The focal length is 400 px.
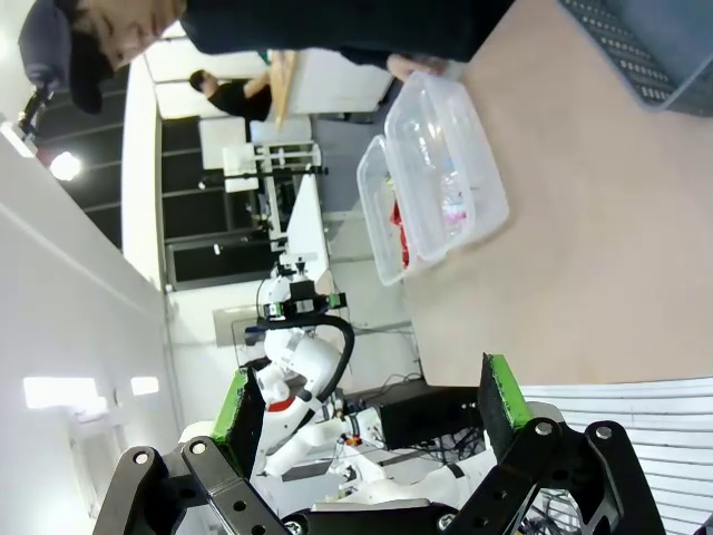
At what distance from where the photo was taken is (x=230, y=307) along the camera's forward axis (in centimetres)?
342.1

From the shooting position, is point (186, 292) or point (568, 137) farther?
point (186, 292)

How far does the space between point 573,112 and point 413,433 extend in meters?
1.897

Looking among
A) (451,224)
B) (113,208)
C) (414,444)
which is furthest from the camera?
(113,208)

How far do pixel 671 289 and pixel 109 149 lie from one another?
413.9 centimetres

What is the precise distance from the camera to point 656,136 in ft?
1.174

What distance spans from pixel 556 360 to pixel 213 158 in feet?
12.354

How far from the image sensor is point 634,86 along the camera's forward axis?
26.9cm

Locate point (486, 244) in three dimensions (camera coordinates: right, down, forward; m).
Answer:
(0.244, -0.059, 0.739)

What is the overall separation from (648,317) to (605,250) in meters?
0.109

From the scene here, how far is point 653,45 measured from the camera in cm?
31.7

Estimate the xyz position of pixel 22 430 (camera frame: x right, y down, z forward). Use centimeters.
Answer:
(-140.9, 65.3, 118.8)

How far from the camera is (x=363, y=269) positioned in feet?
9.454

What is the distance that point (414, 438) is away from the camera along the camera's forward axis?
2.041m

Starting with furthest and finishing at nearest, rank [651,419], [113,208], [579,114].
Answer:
1. [113,208]
2. [651,419]
3. [579,114]

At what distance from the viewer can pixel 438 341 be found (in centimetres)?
97.9

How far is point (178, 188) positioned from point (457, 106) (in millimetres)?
3439

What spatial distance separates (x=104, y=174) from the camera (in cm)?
319.5

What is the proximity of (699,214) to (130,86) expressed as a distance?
4425mm

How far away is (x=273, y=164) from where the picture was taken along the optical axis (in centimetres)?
332.0

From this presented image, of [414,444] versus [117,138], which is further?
[117,138]

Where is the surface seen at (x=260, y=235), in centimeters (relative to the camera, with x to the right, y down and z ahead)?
(-90.4, -37.1, 368.9)

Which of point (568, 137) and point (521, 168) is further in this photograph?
point (521, 168)
